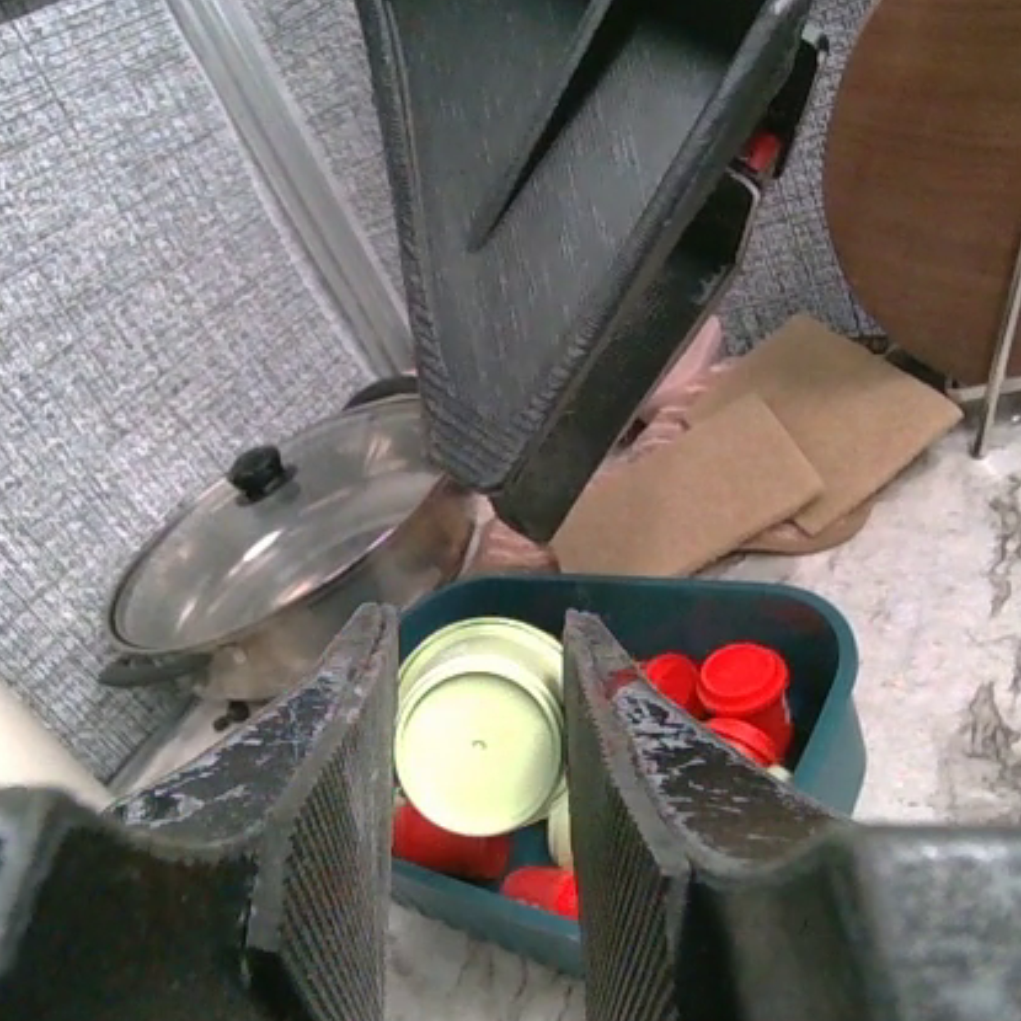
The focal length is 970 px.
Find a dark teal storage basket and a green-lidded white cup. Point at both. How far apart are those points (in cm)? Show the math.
Dark teal storage basket: pixel (687, 616), depth ≈ 42.1 cm
Green-lidded white cup: pixel (480, 719), depth ≈ 13.5 cm
Difference across the image ≈ 8.6 cm
Depth difference = 42.1 − 13.5 = 28.6 cm
Distance = √(difference across the image² + depth difference²) = √(8.6² + 28.6²) = 29.9 cm
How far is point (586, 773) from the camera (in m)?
0.107
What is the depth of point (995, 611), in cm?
41.3
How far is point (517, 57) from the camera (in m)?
0.142
